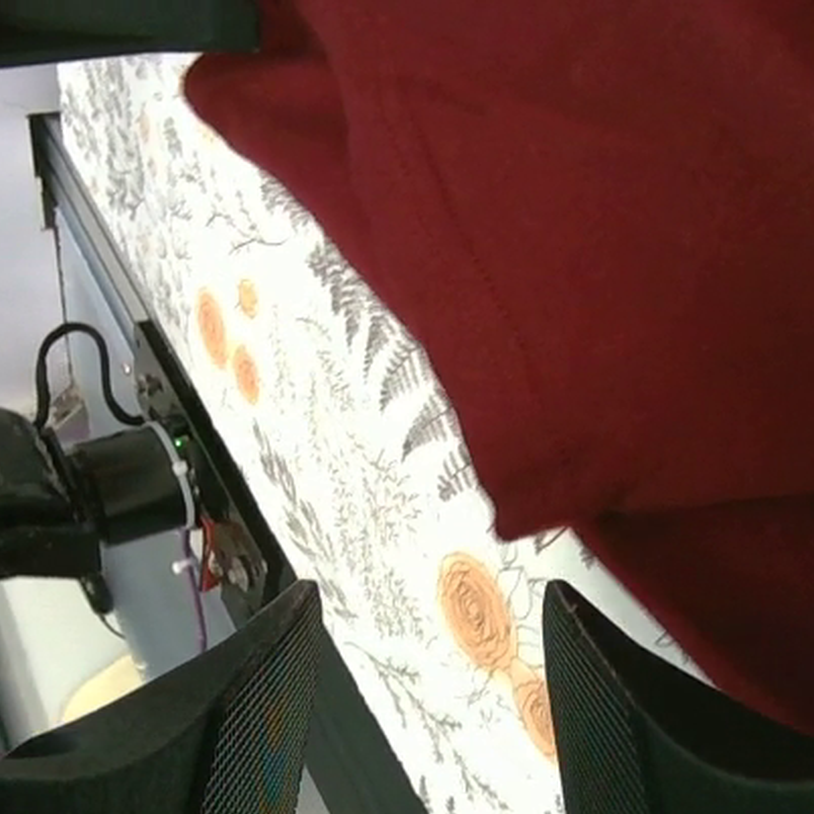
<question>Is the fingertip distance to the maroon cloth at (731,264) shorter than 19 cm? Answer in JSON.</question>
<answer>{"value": true}</answer>
